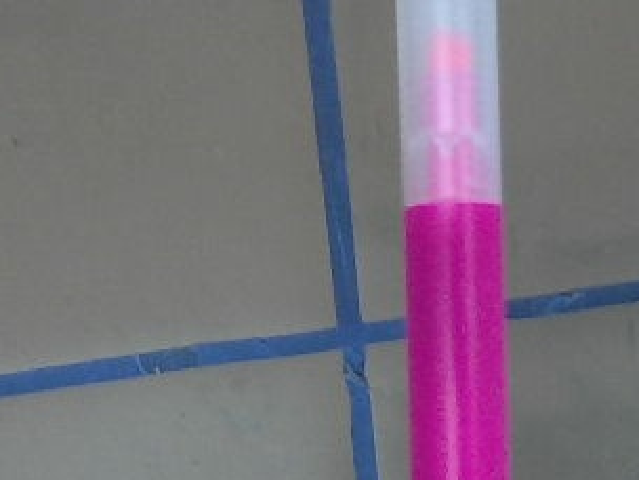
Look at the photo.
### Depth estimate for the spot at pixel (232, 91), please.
about 35 cm

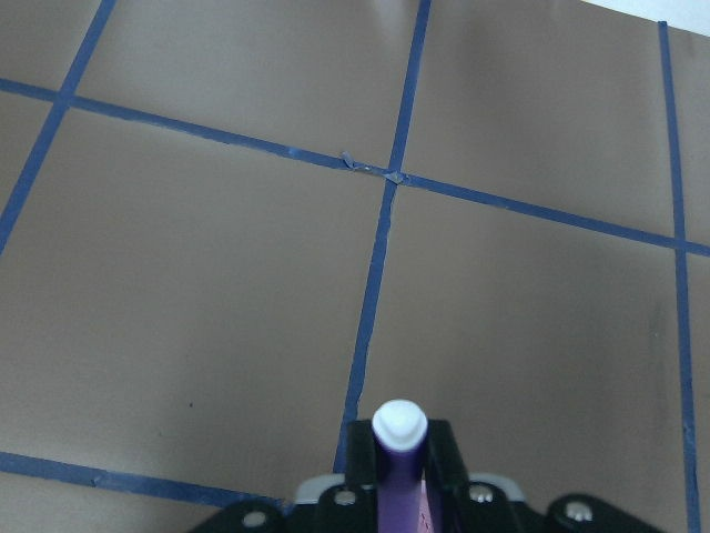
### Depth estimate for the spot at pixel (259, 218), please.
about 37 cm

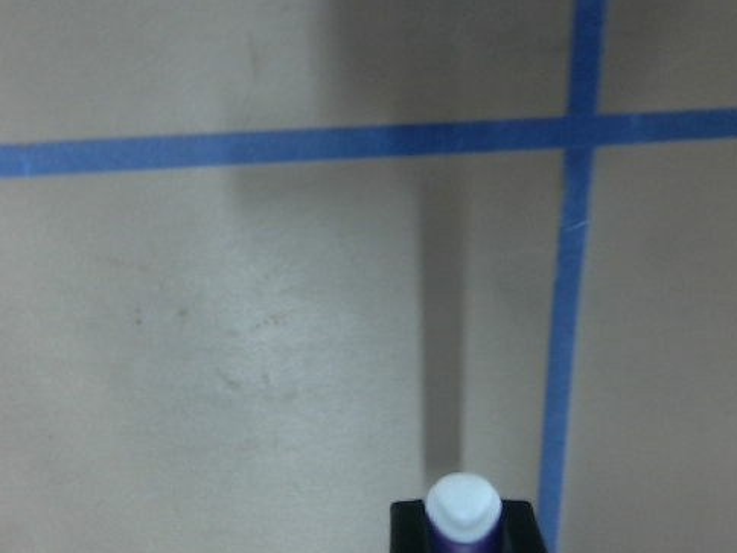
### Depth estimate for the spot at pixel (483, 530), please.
about 15 cm

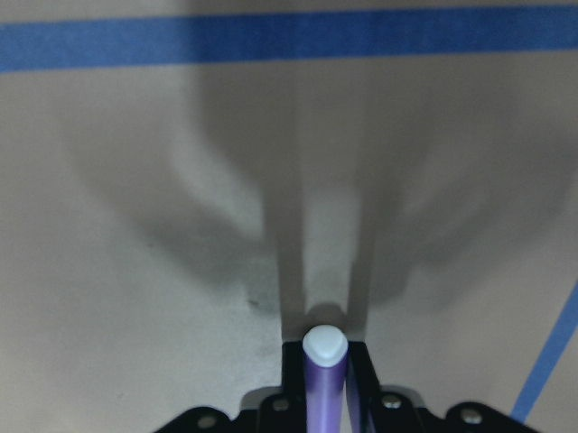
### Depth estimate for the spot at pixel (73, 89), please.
about 11 cm

